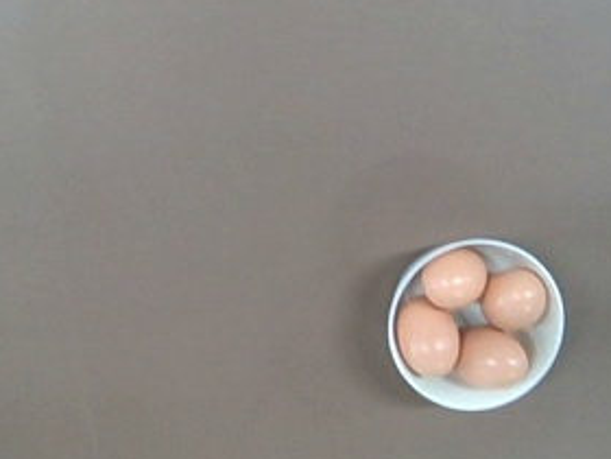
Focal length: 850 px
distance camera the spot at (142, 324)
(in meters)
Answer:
approximately 0.605 meters
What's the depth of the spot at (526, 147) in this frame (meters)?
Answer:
approximately 0.603 meters
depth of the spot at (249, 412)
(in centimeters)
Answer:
approximately 62.5 centimeters
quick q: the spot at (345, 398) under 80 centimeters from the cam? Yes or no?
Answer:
yes
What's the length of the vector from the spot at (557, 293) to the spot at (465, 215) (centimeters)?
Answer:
approximately 8.2 centimeters
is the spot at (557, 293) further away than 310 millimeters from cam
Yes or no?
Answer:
yes
